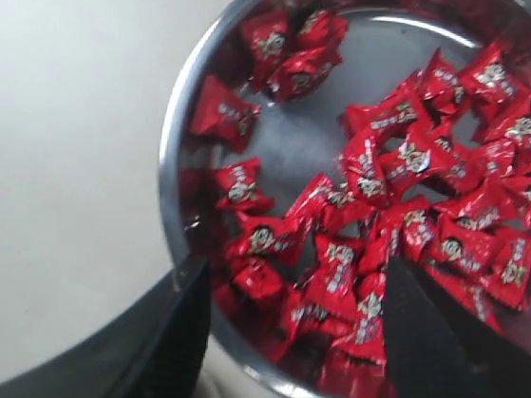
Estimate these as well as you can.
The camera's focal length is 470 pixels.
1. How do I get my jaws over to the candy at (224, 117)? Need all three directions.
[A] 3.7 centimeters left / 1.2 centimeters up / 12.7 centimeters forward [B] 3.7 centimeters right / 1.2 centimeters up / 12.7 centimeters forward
A
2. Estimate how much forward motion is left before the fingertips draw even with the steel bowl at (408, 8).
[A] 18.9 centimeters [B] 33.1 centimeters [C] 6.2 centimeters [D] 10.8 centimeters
A
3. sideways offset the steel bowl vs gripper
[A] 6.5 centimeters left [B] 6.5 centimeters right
B
